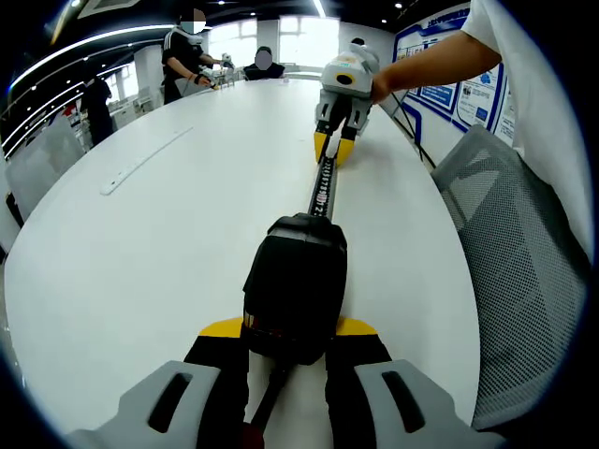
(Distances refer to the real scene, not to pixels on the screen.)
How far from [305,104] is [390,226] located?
2.010 feet

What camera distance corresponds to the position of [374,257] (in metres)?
0.185

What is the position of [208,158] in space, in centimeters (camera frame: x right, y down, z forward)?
(-15.4, -12.0, 30.9)

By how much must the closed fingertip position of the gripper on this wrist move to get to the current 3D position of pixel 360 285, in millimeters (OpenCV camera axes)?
(54, -6, 49)

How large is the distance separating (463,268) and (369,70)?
0.298 meters

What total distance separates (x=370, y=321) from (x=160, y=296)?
0.185 meters

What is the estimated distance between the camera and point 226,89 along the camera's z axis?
3.268 feet

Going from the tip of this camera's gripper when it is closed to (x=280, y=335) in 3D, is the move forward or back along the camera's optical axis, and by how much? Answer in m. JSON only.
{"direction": "back", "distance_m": 0.043}

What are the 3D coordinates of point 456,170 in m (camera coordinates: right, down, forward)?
(0.303, -0.106, 0.271)

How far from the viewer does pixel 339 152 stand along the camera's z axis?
28.1cm

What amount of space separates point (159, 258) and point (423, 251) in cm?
28.9

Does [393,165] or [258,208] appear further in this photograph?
[393,165]

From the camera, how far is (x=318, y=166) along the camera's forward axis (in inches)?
11.27

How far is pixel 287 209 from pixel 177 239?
0.427ft

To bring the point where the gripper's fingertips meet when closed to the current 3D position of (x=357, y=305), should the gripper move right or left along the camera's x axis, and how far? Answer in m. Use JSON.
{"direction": "right", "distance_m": 0.049}

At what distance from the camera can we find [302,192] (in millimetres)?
249

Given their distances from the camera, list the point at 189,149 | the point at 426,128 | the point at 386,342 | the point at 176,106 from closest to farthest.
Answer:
the point at 386,342
the point at 189,149
the point at 176,106
the point at 426,128

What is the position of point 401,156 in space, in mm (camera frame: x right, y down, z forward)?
(223, -149, 359)

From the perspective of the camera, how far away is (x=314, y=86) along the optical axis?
42.82 inches

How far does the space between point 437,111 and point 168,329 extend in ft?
9.633

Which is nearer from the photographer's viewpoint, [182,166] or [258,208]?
[258,208]

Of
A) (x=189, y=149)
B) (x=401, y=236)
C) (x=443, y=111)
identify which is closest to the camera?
(x=401, y=236)

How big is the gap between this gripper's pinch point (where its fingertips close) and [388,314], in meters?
0.083

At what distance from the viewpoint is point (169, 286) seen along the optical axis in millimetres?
150

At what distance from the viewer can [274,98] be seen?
0.689 m

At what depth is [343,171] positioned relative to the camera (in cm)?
29.0
